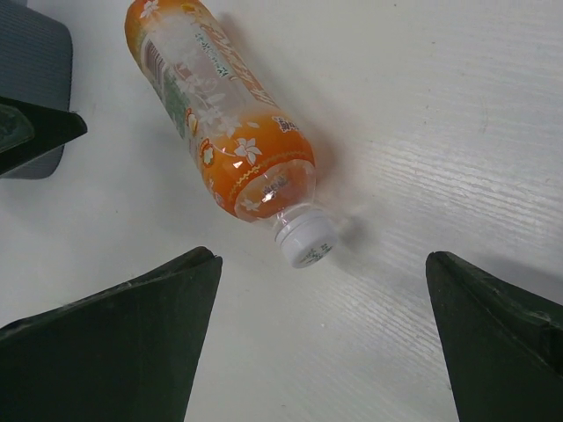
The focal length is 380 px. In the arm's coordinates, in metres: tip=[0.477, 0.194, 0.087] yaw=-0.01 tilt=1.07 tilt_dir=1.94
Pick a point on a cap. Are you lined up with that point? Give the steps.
Cap: pixel (305, 239)
Where the gripper would land if lowered straight down: (397, 251)
Error right in the image ≈ -0.030 m
Error up in the image ≈ 0.007 m
Image right, in the arm's axes = (cos(yaw), sin(yaw)) = (cos(-0.01), sin(-0.01)) = (1.000, -0.010)
Image up, in the arm's axes = (-sin(yaw), cos(yaw)) = (0.010, 1.000)
Move = error right * image right + error up * image up = -0.030 * (1.000, -0.010) + 0.007 * (0.010, 1.000) = (-0.030, 0.007) m
Goal = tip + move = (0.477, 0.194) + (-0.030, 0.007) = (0.447, 0.201) m
Distance to move = sqrt((-0.030)^2 + 0.007^2) = 0.031 m
Lined up (within 0.02 m)? 0.031 >= 0.02, so no
